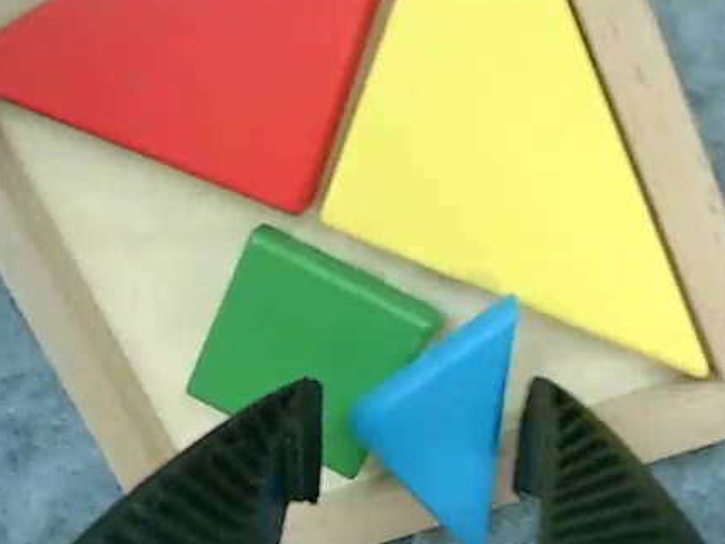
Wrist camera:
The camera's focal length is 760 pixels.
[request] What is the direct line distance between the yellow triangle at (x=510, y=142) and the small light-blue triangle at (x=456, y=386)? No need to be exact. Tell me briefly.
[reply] 4 centimeters
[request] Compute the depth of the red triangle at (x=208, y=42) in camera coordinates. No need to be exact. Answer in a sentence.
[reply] The red triangle at (x=208, y=42) sits about 12 centimeters away.
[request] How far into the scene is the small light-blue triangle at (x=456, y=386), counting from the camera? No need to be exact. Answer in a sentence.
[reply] The small light-blue triangle at (x=456, y=386) sits about 11 centimeters away.
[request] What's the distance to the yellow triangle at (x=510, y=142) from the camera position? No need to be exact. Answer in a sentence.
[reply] It's about 12 centimeters away.
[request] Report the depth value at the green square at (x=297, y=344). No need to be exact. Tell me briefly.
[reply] Maybe 13 centimeters.
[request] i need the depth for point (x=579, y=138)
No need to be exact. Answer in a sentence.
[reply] I'd estimate 11 centimeters.
